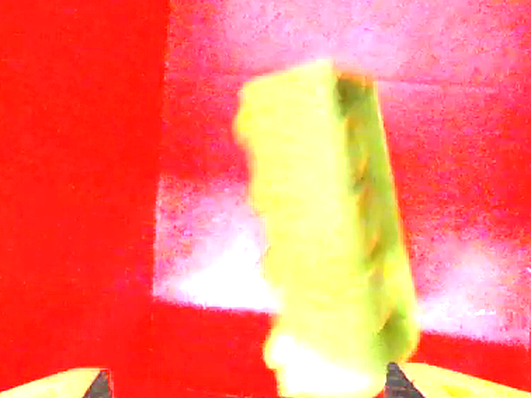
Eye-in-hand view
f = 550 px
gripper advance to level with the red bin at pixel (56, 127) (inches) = 1.1
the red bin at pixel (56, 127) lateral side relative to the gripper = left
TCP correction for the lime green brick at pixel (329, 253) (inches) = right 0.6, then up 0.5
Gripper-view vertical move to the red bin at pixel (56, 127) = up
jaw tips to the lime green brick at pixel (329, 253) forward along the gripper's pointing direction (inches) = 0.9
